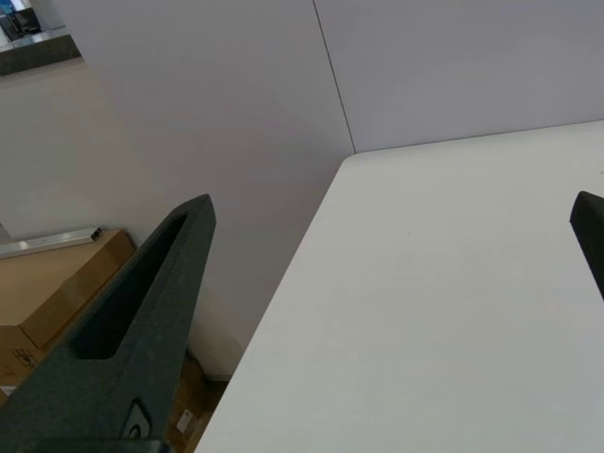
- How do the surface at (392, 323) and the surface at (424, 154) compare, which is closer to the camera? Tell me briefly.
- The surface at (392, 323).
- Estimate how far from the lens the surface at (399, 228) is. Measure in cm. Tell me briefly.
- I'd say 56.3 cm.
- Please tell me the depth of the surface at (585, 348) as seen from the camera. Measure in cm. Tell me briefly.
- Estimated at 34.2 cm.
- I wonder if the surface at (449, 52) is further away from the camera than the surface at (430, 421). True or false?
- true
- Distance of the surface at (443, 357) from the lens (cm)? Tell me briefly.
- I'd say 38.2 cm.
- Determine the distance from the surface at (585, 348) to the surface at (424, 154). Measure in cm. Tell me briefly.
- My estimate is 42.6 cm.
